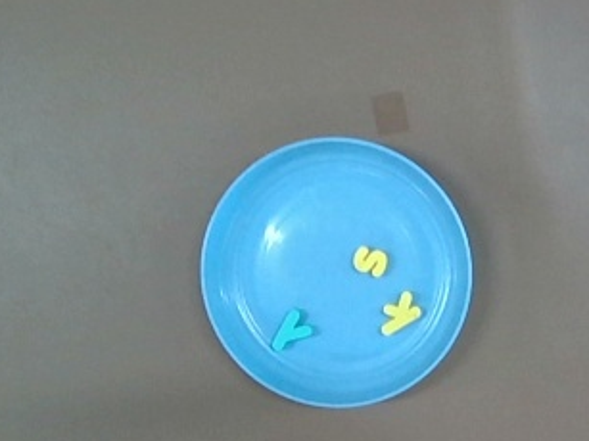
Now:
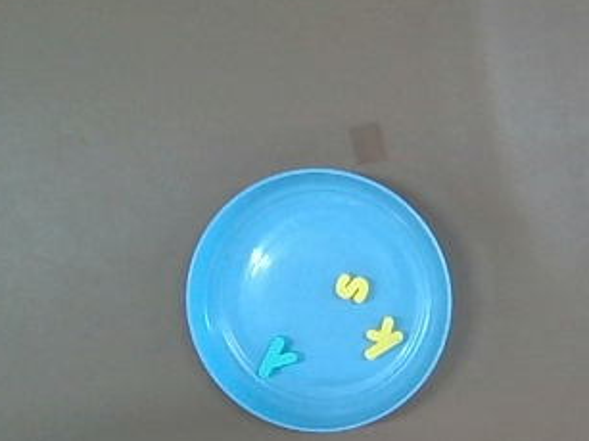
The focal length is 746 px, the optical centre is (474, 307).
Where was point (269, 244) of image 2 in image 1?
[286, 214]
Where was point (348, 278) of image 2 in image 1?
[366, 251]
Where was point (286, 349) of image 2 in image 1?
[301, 323]
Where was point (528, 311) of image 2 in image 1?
[549, 290]
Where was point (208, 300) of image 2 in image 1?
[222, 269]
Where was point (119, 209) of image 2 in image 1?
[133, 175]
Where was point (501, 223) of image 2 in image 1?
[524, 199]
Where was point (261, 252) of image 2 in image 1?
[278, 222]
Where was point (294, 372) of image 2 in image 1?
[309, 346]
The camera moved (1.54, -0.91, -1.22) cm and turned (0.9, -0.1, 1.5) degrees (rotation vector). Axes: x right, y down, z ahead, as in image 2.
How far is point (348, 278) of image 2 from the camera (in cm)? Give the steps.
Match in image 1: (366, 251)
Lens distortion: small
Corrected for the turn = (366, 251) rotated by (-0.9, 0.1, -1.5) degrees = (366, 266)
Shift in x = 366 − 348 = 18 px
Pixels from centre = 366 − 474 = -108 px
Depth = (focal length × move right − pixels from centre × move ahead) / shift = (746 × 1.54 − (-108) × (-1.22)) / 18 = (1148.84 − 131.76) / 18 = 1017.08 / 18 = 56.5 cm
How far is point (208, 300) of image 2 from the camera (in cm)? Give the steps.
Match in image 1: (222, 269)
Lens distortion: small
Corrected for the turn = (222, 269) rotated by (-0.9, 0.1, -1.5) degrees = (223, 287)
Shift in x = 223 − 208 = 15 px
Pixels from centre = 223 − 474 = -251 px
Depth = (focal length × move right − pixels from centre × move ahead) / shift = (746 × 1.54 − (-251) × (-1.22)) / 15 = (1148.84 − 306.22) / 15 = 842.62 / 15 = 56.2 cm
